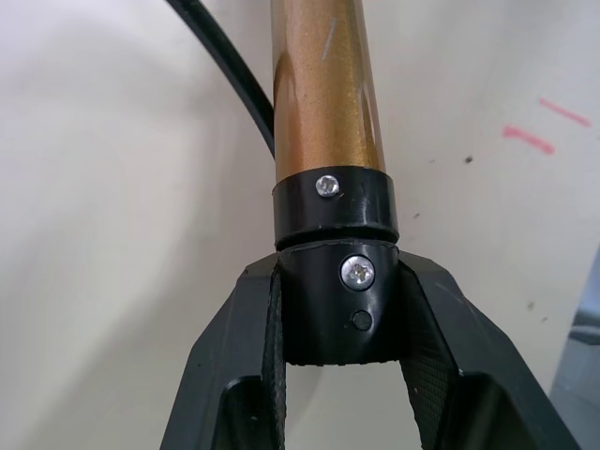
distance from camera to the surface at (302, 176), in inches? approximately 3.4in
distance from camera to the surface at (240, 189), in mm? approximately 125mm
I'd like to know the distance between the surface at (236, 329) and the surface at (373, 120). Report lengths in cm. approximately 6.1cm
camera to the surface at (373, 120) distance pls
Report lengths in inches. approximately 3.7in
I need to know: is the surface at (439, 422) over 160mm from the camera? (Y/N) N
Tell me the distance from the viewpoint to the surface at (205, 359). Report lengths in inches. approximately 2.5in
